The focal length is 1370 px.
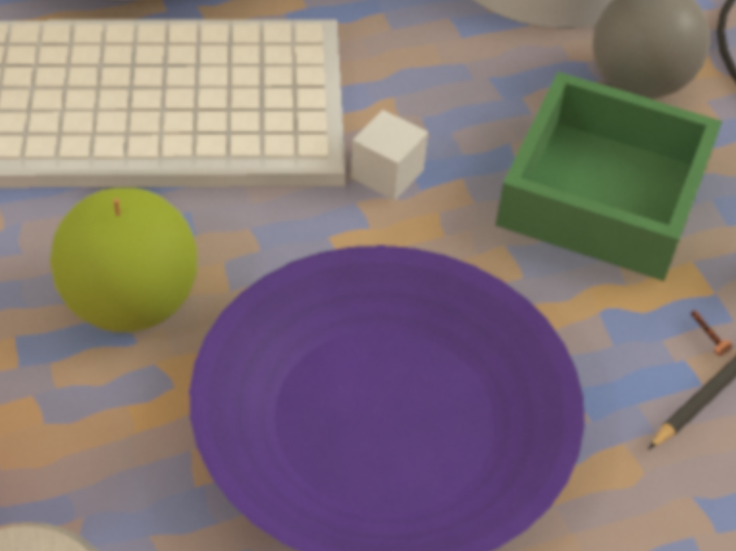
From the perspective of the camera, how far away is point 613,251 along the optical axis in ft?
2.419

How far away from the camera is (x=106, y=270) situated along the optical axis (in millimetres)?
649

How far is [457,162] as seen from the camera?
789 mm

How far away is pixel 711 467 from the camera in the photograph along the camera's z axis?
66.6 centimetres

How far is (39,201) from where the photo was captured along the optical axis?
75.4 centimetres

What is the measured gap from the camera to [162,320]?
680 mm

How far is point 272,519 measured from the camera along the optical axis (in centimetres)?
61.1

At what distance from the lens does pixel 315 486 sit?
64.2 centimetres
